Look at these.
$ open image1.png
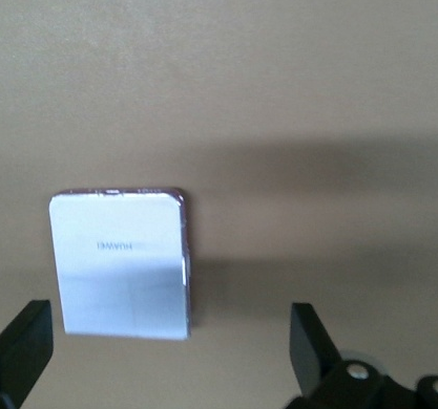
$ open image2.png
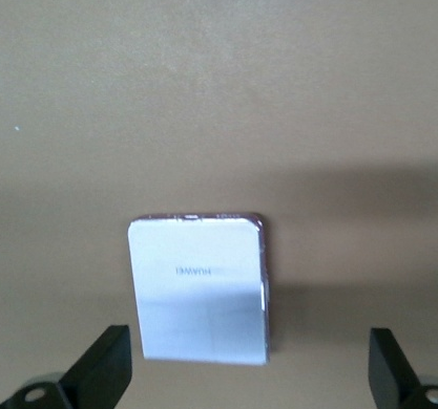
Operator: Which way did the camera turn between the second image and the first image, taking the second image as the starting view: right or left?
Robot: Right.
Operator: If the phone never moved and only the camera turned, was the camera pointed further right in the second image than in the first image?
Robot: No.
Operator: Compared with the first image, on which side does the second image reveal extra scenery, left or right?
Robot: Left.
